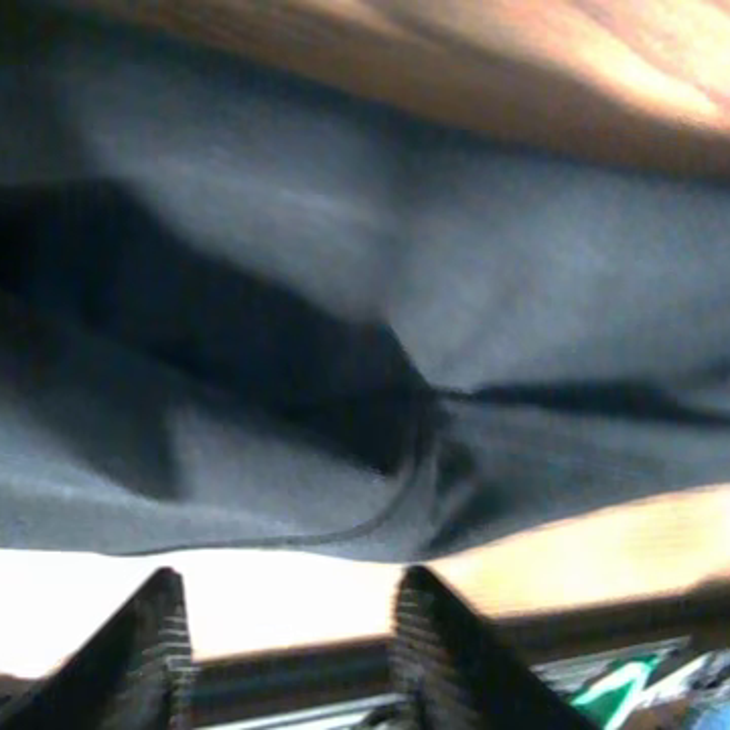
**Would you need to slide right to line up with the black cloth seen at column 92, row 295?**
No

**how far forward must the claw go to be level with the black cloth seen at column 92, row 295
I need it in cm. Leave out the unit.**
2.5

